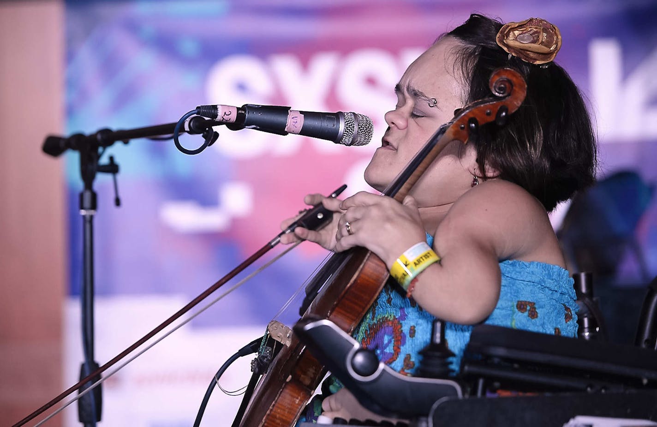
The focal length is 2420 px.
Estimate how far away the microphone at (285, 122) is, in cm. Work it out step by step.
Edge pixels: (197, 115), (374, 130)
True size across the line of sight: about 25.1 cm
Apparent size = sqrt((374 - 197)^2 + (130 - 115)^2) = 178 px
Depth = focal length * true size / apparent size = 2420 * 25.1 / 178 = 341.2 cm
